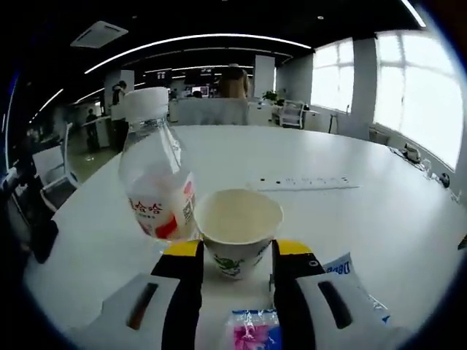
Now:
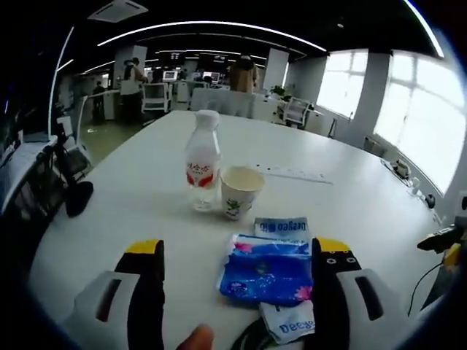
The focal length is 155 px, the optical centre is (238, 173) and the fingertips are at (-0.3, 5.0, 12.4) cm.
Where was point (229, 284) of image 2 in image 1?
out of view
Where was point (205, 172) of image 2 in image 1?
[158, 214]
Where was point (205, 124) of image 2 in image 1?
[137, 112]
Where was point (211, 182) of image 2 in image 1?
[179, 230]
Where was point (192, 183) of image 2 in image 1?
[147, 233]
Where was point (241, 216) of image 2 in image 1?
[246, 274]
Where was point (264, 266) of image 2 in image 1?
out of view
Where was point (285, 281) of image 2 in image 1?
out of view
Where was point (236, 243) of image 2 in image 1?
[238, 329]
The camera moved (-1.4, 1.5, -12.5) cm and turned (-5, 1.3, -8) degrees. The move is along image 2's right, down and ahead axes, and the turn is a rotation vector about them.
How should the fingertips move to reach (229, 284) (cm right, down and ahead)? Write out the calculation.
Same point in image 1: out of view, so can't triangulate
Depth ~ 14.5 cm
Right of the camera ~ -1.0 cm
Down from the camera ~ 12.9 cm
From the fingertips = (right, down, depth) - fingertips = (-1.0, 12.9, 14.5) - (-0.3, 5.0, 12.4) = (-0.7, 7.9, 2.1) cm
Between the fingers? no
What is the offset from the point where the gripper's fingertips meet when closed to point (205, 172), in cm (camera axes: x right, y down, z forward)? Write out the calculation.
Same point in image 1: (158, 214)
Lens distortion: too large to triangulate
Depth ~ 22.2 cm
Right of the camera = (x - centre x) * depth / focal length = (205 - 238) * 22.2 / 155 = -4.7 cm
Down from the camera = (y - centre y) * depth / focal length = (172 - 173) * 22.2 / 155 = -0.1 cm
From the fingertips = (right, down, depth) - fingertips = (-4.7, -0.1, 22.2) - (-0.3, 5.0, 12.4) = (-4.4, -5.1, 9.8) cm
Between the fingers? no
